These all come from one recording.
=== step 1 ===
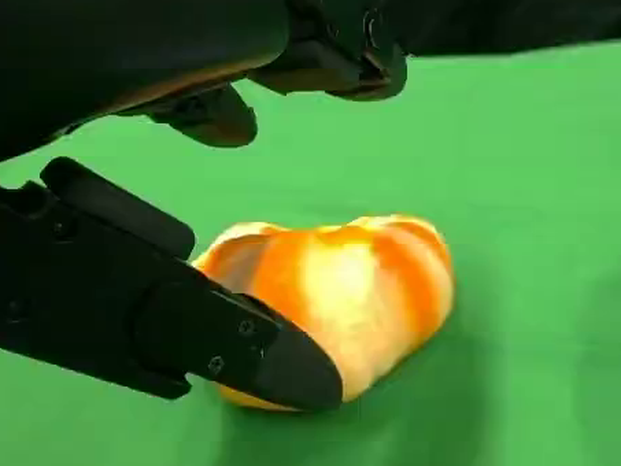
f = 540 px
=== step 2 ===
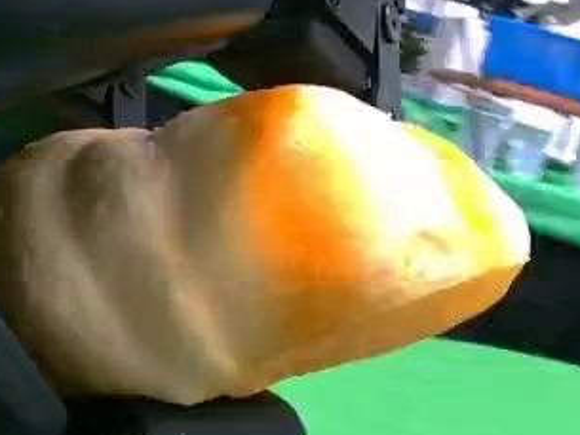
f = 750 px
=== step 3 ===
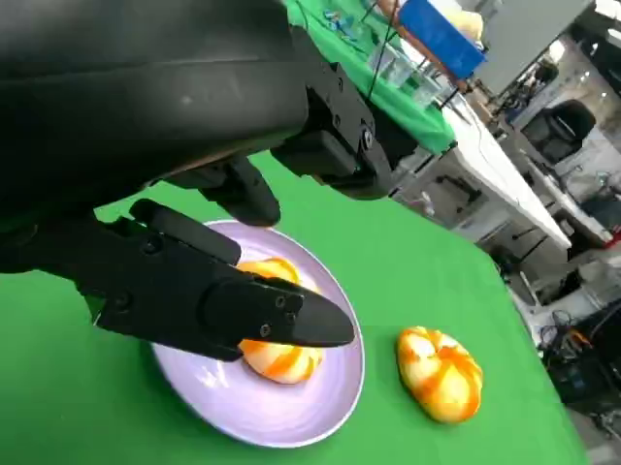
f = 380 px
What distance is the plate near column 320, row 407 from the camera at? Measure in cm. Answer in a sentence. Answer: Seen from the camera, the plate near column 320, row 407 lies at a depth of 30.7 centimetres.
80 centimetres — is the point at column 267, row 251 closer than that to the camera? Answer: yes
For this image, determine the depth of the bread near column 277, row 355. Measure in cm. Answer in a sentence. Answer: Relative to the camera, the bread near column 277, row 355 sits at a depth of 29.1 centimetres.
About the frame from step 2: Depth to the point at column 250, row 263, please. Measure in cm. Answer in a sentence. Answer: Measured from the camera, the point at column 250, row 263 is 9.2 centimetres away.
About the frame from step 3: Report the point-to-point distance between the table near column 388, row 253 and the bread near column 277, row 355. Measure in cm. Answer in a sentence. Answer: A string stretched from the table near column 388, row 253 to the bread near column 277, row 355 would measure 30.4 centimetres.
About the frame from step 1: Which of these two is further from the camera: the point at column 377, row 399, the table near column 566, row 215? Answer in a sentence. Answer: Between the point at column 377, row 399 and the table near column 566, row 215, the one lying at greater depth is the table near column 566, row 215.
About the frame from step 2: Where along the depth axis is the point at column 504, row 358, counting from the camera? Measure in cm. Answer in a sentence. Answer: The scene depth at the point at column 504, row 358 is 52.9 centimetres.
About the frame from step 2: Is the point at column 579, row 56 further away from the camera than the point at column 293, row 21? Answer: yes
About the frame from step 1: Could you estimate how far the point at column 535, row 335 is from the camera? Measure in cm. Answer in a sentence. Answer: The point at column 535, row 335 lies at roughly 19.7 centimetres from the camera.
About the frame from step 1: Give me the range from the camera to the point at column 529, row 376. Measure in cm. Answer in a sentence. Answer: The depth of the point at column 529, row 376 is 18.4 centimetres.
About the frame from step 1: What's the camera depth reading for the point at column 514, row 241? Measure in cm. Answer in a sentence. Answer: The camera's distance to the point at column 514, row 241 comes out to 24.4 centimetres.
